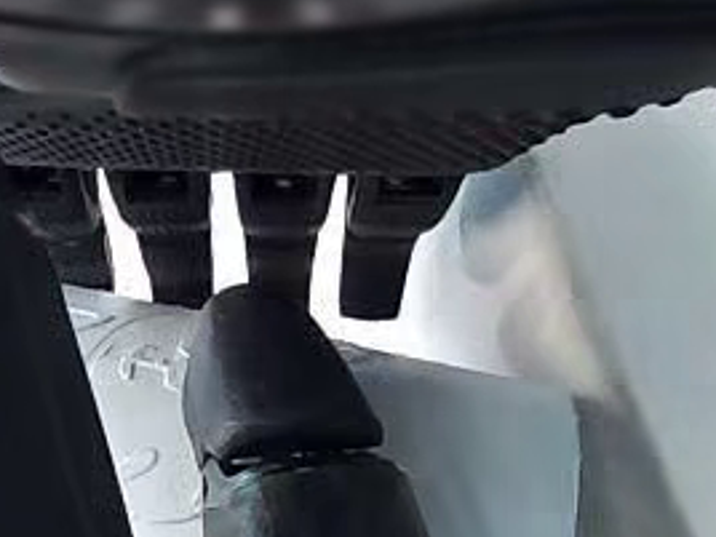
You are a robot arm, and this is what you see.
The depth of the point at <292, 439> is 0.089 m.
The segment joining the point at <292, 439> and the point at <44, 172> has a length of 0.054 m.
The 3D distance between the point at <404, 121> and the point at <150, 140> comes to 0.025 m.
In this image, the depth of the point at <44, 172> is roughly 0.111 m.
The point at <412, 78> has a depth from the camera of 0.060 m.
